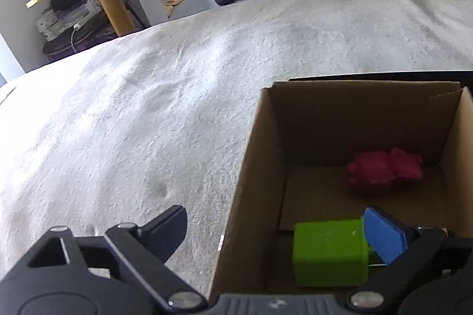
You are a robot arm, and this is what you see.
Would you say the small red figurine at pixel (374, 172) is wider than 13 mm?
Yes
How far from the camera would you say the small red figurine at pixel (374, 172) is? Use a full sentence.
From the lens, the small red figurine at pixel (374, 172) is about 218 mm away.
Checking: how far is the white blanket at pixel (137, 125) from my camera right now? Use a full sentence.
Seen from the camera, the white blanket at pixel (137, 125) lies at a depth of 404 mm.
